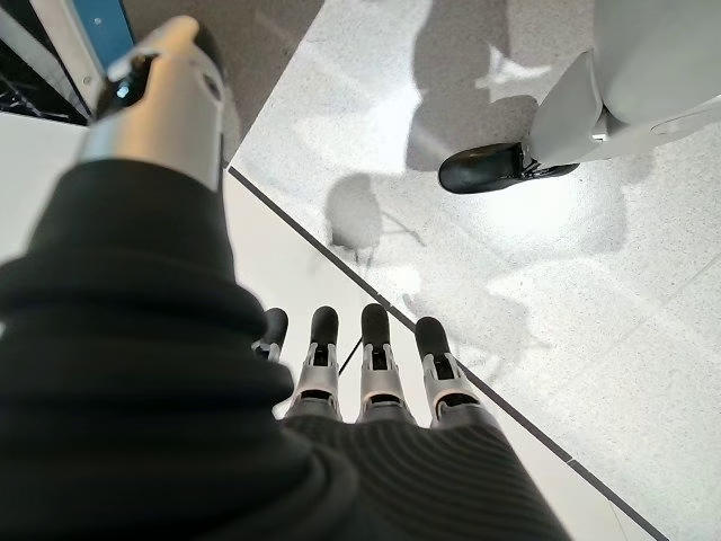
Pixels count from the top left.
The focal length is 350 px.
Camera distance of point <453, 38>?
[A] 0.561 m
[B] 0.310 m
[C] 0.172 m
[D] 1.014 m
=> A
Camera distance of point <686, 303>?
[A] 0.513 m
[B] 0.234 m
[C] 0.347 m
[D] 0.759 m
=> A
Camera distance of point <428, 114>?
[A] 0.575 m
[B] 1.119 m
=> A
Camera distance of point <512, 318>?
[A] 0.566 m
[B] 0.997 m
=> A
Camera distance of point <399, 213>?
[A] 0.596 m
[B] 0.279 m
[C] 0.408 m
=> A
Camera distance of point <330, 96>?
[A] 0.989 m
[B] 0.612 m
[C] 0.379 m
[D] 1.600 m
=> B
